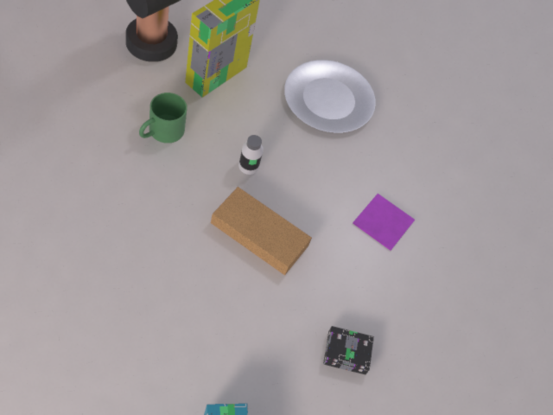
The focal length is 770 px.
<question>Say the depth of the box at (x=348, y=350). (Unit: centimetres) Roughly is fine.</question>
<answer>The depth is 144 cm.</answer>
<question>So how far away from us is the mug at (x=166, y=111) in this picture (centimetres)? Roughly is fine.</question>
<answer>Depth: 168 cm.</answer>
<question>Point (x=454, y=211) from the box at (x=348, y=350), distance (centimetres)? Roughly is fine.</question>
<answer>Estimated: 44 cm.</answer>
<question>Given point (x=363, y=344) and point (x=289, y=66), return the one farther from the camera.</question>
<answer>I think point (x=289, y=66).</answer>
